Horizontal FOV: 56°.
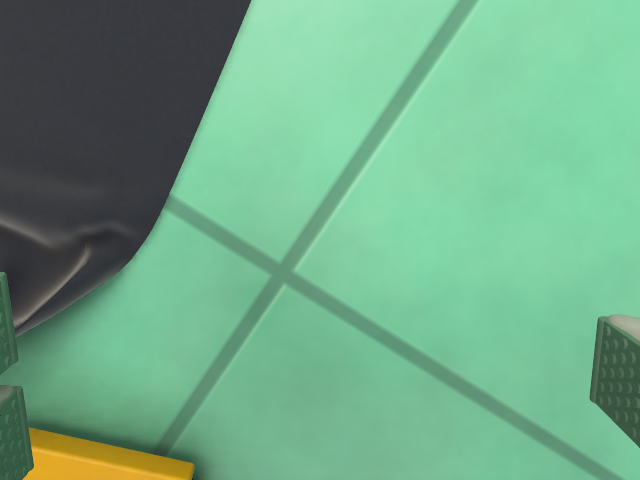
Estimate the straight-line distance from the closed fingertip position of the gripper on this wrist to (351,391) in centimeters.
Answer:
11.8

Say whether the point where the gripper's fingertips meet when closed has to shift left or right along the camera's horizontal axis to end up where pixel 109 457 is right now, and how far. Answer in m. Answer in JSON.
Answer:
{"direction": "left", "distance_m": 0.092}

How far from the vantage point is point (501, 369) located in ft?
0.930

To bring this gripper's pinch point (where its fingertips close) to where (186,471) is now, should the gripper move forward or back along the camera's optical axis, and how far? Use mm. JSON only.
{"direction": "forward", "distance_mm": 101}

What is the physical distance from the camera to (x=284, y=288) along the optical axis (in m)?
0.270

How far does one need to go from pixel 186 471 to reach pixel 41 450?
0.063m

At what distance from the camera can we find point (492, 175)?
261 millimetres

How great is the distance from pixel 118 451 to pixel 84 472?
0.016 metres

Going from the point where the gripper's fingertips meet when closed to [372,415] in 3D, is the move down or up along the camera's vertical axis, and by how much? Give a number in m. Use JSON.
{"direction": "down", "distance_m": 0.048}

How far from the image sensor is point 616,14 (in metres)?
0.247

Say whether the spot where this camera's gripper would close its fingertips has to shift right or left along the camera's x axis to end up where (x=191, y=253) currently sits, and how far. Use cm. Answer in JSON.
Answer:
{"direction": "left", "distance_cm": 5.4}

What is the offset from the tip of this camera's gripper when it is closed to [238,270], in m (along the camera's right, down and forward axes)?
(-0.034, -0.022, 0.095)

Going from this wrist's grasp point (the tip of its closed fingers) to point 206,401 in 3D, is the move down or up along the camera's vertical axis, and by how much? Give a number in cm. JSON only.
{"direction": "down", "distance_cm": 4.0}

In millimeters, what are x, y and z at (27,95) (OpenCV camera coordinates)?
(-120, -59, 245)

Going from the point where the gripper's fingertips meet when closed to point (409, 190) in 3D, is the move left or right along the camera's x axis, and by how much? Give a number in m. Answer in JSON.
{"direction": "right", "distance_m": 0.042}

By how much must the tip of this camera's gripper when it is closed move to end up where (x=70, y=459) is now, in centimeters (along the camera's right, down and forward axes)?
(-10.7, 6.0, 9.0)

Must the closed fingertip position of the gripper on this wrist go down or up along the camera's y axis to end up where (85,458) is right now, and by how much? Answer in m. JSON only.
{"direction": "down", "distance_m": 0.060}

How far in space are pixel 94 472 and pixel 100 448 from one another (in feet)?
0.037

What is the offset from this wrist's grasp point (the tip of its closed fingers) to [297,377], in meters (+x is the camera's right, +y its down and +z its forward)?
(-0.008, 0.028, 0.108)

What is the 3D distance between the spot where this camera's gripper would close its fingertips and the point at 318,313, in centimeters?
10.1
